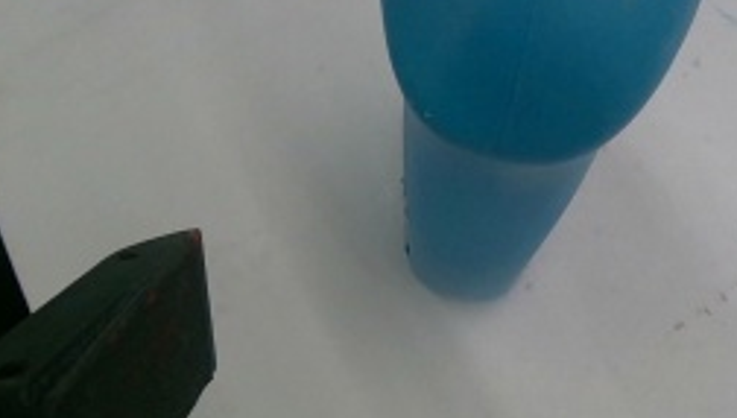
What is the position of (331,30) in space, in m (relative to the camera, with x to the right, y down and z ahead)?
(-0.015, -0.076, 0.275)

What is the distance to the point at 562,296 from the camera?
9.08 inches

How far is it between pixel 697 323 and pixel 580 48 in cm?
17.6

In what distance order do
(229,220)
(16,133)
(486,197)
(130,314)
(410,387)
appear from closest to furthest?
(130,314) < (486,197) < (410,387) < (229,220) < (16,133)

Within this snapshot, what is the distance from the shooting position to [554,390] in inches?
8.67

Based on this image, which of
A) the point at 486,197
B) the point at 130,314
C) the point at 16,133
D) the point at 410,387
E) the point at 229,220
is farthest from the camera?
the point at 16,133

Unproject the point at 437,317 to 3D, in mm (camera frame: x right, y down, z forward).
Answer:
(26, 40, 233)

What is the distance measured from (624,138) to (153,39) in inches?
7.92

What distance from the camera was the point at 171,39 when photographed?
0.920ft

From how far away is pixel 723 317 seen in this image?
222 mm

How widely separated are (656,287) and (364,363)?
11.2 cm

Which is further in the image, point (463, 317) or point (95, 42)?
point (95, 42)

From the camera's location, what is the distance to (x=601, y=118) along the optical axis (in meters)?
0.094

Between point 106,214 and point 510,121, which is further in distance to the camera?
point 106,214

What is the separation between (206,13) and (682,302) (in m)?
0.228

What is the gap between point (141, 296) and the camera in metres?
0.081

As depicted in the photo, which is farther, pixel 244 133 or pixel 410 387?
pixel 244 133

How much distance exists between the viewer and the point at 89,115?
27.2 cm

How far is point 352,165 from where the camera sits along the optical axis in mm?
255

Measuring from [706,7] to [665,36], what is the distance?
0.697 ft

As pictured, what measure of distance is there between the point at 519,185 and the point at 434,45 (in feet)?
0.116

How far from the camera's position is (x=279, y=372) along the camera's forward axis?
0.232m

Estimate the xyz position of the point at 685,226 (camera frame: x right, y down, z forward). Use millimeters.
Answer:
(123, 7, 235)
